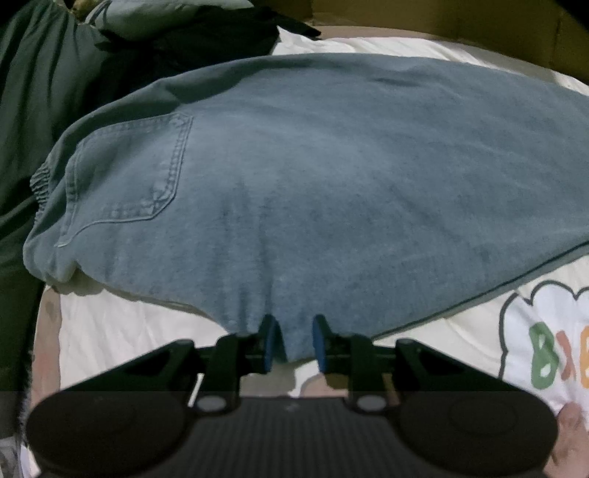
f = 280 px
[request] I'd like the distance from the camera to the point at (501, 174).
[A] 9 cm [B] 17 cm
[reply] B
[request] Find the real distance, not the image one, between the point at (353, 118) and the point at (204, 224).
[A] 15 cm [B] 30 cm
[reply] A
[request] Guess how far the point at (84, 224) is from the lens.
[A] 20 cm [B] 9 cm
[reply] A
